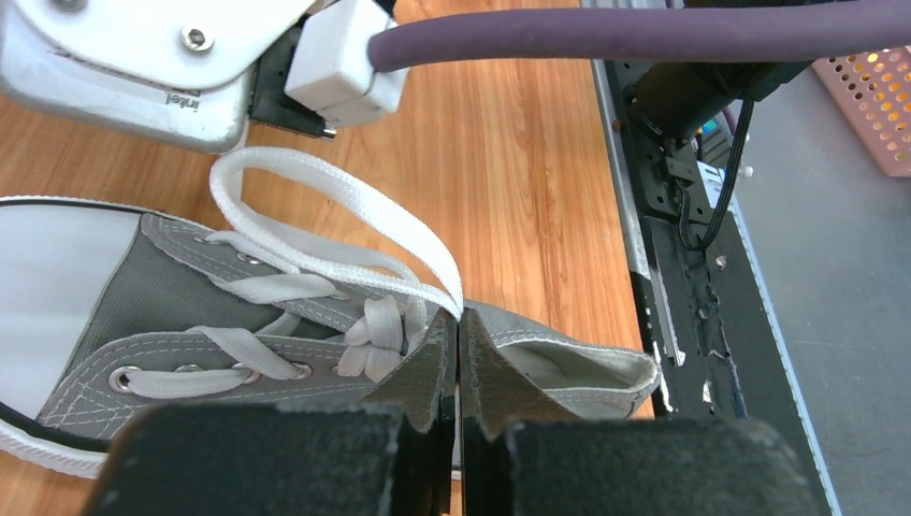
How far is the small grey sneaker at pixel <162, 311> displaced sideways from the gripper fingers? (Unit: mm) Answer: left 94
